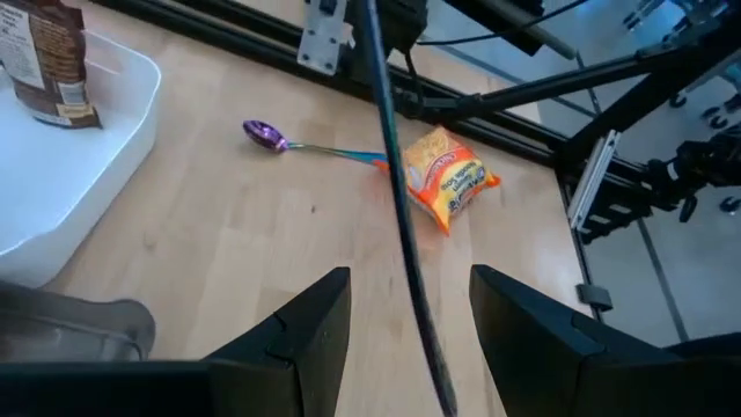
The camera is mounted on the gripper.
**Which sideways direction, right or left, would not bring the gripper nearer to the brown pouch as the camera sees it?**
right

**The brown pouch would end up on which side, right or left, if the picture were turned through 360°?**
left

